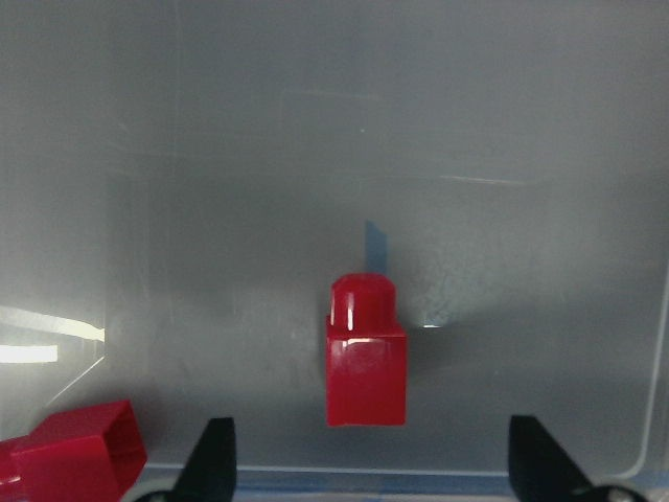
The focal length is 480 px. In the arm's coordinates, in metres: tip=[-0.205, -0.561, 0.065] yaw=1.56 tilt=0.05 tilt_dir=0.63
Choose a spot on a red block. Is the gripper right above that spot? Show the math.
Red block: at (367, 361)
Where the gripper would land: (367, 391)
Offset right in the image ≈ 0.000 m
Offset up in the image ≈ 0.012 m
Image right, in the arm's axes = (cos(yaw), sin(yaw)) = (cos(1.56), sin(1.56)) = (0.011, 1.000)
Image up, in the arm's axes = (-sin(yaw), cos(yaw)) = (-1.000, 0.011)
Move = offset right * image right + offset up * image up = 0.000 * (0.011, 1.000) + 0.012 * (-1.000, 0.011) = (-0.012, 0.000) m
Goal = tip + move = (-0.205, -0.561) + (-0.012, 0.000) = (-0.217, -0.561) m
Length of the move = sqrt((-0.012)^2 + 0.000^2) = 0.012 m
Lined up (within 0.02 m)? 0.012 < 0.02, so yes
